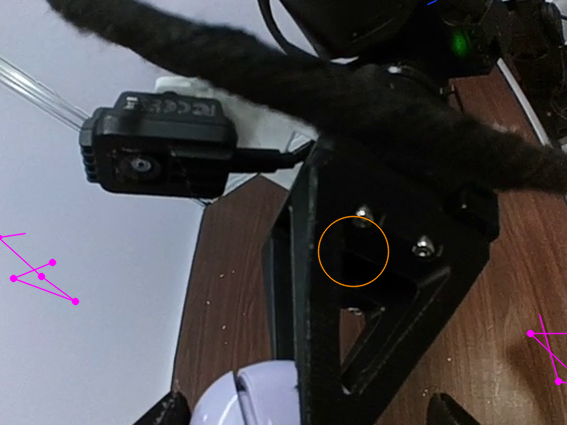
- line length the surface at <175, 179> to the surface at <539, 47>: 36.7 cm.
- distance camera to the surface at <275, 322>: 12.1 cm.
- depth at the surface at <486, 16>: 17.4 cm.
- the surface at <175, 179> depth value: 13.1 cm.
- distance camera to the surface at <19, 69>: 65.1 cm.
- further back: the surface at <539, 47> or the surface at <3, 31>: The surface at <3, 31>.
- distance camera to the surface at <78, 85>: 69.3 cm.
